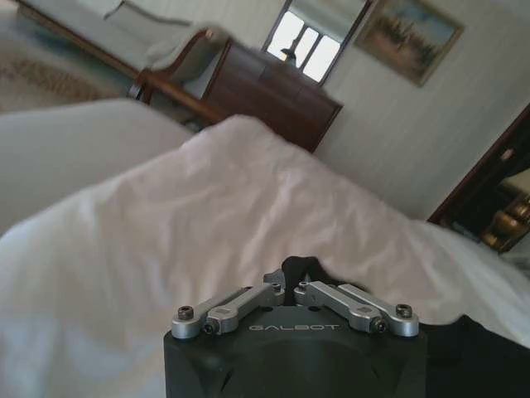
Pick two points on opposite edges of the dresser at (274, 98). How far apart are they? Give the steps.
True span ≈ 111.9 cm
Edges: (215, 70), (330, 124)
Span in pixels = sqrt((330 - 215)^2 + (124 - 70)^2) = 127 px
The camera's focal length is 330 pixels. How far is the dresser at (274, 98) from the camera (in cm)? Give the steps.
Depth = focal length * true span / span in pixels = 330 * 111.9 / 127 = 290.8 cm
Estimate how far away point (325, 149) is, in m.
3.460
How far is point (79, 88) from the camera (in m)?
2.377
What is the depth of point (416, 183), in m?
3.482
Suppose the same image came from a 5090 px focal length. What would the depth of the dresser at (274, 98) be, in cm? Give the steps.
Depth = focal length * true span / span in pixels = 5090 * 111.9 / 127 = 4484.8 cm
